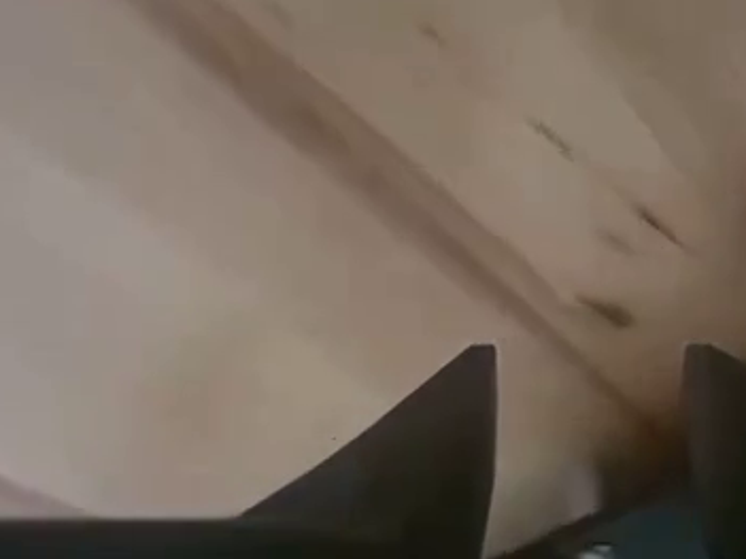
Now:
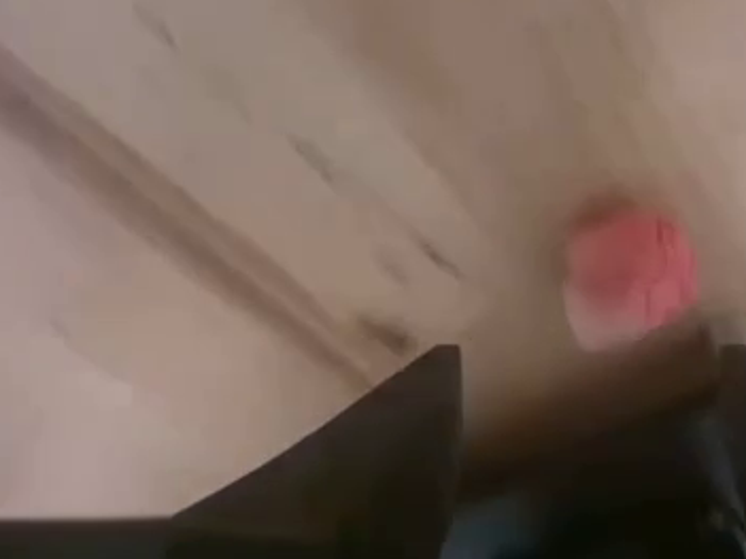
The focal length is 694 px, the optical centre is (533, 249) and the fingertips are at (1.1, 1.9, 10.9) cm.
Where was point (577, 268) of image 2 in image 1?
out of view
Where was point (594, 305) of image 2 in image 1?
out of view
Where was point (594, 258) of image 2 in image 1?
out of view
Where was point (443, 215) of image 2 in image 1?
[661, 179]
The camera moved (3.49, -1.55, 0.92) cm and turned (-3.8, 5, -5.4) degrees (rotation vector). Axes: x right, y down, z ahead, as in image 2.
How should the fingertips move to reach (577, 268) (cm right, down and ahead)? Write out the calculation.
Match in image 1: out of view, so can't triangulate
Depth by eye: about 14.8 cm
Right of the camera = (x - centre x) * depth / focal length = (577 - 533) * 14.8 / 694 = 0.9 cm
Down from the camera = (y - centre y) * depth / focal length = (268 - 249) * 14.8 / 694 = 0.4 cm
Offset = (right, down, depth) - fingertips = (0.9, 0.4, 14.8) - (1.1, 1.9, 10.9) = (-0.2, -1.5, 3.9) cm
If I closed now, would that point be between the fingertips? no
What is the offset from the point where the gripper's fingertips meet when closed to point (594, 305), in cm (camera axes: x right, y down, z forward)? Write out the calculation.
Match in image 1: out of view, so can't triangulate
Depth by eye: about 14.7 cm
Right of the camera = (x - centre x) * depth / focal length = (594 - 533) * 14.7 / 694 = 1.3 cm
Down from the camera = (y - centre y) * depth / focal length = (305 - 249) * 14.7 / 694 = 1.2 cm
Offset = (right, down, depth) - fingertips = (1.3, 1.2, 14.7) - (1.1, 1.9, 10.9) = (0.2, -0.7, 3.8) cm
If I closed now, would that point be between the fingertips? no
